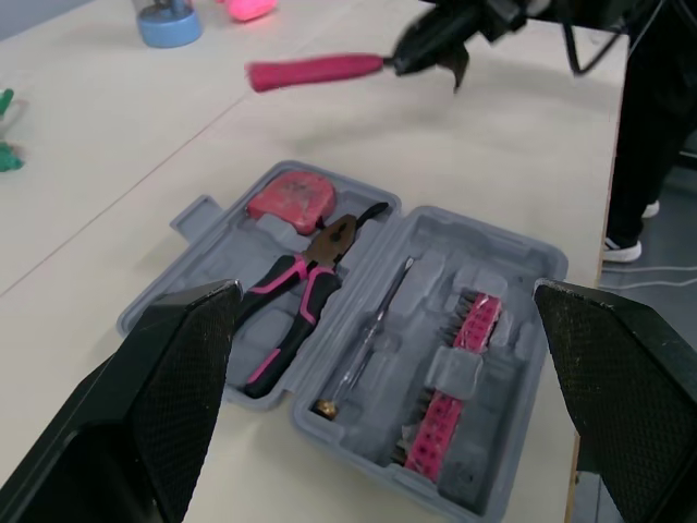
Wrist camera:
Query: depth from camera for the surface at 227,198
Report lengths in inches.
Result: 14.8
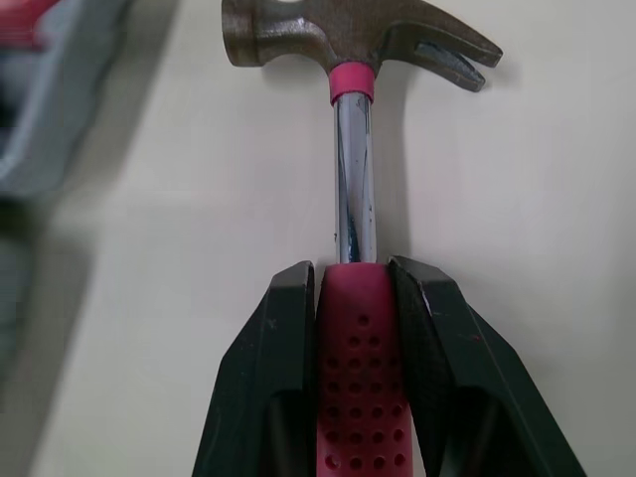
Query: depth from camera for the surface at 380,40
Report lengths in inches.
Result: 3.9
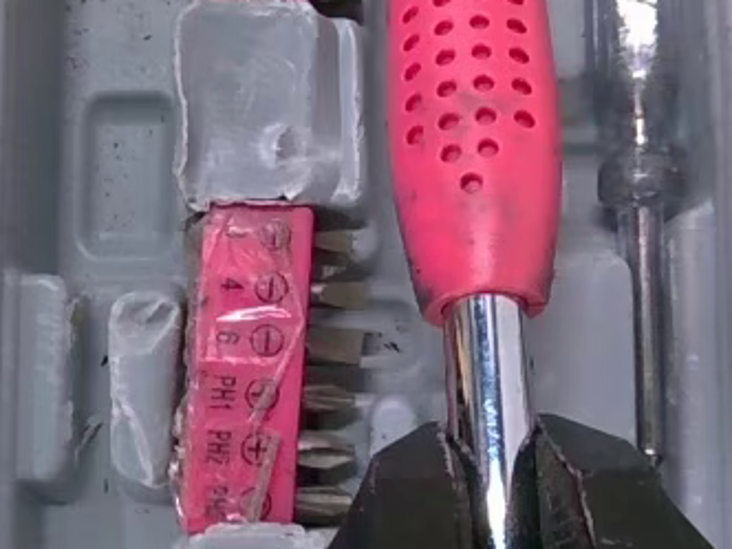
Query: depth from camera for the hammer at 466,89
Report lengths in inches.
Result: 4.3
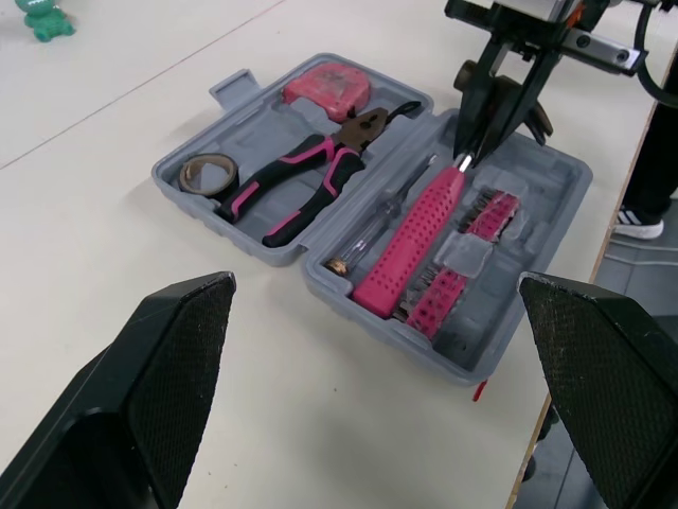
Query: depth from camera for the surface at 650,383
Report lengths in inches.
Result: 2.4
